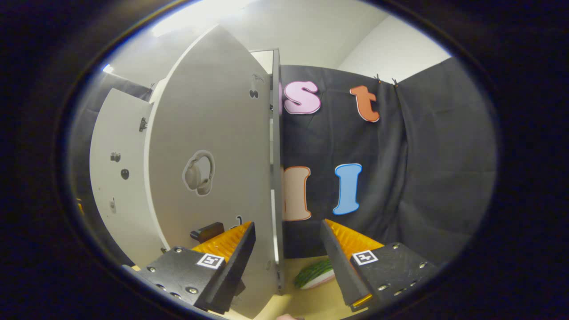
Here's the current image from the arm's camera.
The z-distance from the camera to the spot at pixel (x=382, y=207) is 685 mm.
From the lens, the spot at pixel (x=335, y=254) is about 84 mm away.
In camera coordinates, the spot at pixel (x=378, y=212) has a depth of 686 mm.
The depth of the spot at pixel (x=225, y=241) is 94 mm.
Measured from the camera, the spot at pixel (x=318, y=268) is 485 mm away.
